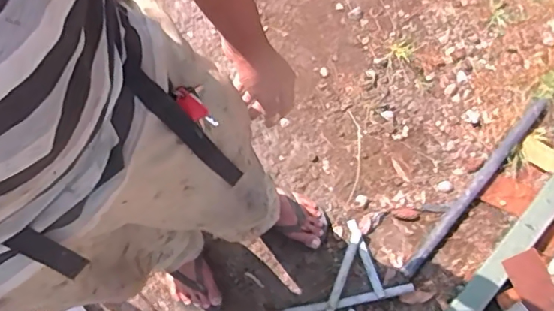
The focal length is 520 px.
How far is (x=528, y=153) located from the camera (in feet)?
4.26

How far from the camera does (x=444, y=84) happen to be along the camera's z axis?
1348 millimetres

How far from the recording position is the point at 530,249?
1.14 metres

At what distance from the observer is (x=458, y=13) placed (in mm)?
1420

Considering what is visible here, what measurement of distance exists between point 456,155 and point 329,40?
1.468ft

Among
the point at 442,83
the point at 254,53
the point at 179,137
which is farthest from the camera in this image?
the point at 442,83

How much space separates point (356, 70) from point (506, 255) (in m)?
0.58

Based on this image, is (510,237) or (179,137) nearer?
(179,137)

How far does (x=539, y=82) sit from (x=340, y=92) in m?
0.51

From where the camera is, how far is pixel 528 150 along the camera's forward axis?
1300 millimetres

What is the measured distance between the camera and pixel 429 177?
1.28 metres

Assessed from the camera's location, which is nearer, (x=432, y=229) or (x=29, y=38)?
(x=29, y=38)

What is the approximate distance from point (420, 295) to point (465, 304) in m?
0.10

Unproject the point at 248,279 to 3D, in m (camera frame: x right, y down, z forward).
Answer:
(-0.070, 0.301, 1.240)

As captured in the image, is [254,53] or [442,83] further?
[442,83]

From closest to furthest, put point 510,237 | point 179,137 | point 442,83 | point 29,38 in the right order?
point 29,38
point 179,137
point 510,237
point 442,83

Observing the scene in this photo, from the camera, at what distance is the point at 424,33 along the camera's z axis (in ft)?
4.55

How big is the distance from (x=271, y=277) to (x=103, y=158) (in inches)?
33.71

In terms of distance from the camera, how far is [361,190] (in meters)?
1.28

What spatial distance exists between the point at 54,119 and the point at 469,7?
1347 mm

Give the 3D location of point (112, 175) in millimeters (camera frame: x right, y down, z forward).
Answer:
(-147, 18, 460)

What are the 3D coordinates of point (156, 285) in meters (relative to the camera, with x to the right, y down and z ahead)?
(-0.290, 0.314, 1.228)

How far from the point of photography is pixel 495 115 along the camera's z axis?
1.32m
